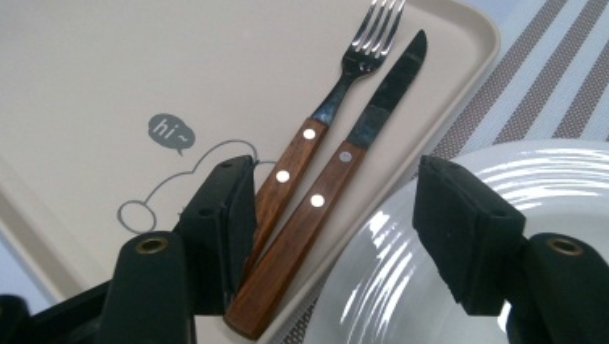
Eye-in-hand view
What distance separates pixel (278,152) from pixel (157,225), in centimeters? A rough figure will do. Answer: 7 cm
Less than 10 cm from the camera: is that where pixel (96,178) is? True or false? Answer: false
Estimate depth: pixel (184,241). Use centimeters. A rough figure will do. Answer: 7 cm
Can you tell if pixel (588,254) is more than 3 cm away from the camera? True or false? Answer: true
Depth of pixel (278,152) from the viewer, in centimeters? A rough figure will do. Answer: 18 cm
